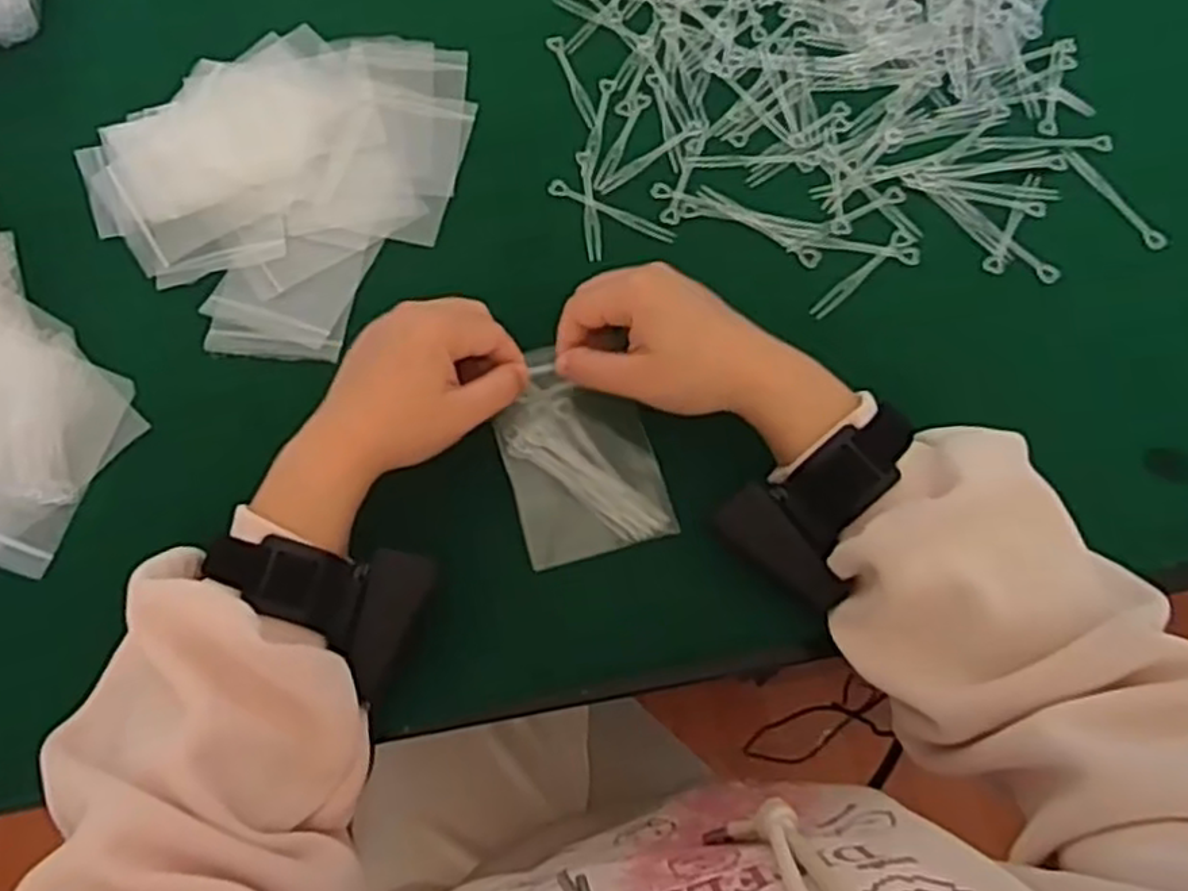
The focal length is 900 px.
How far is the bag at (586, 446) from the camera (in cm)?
49.1
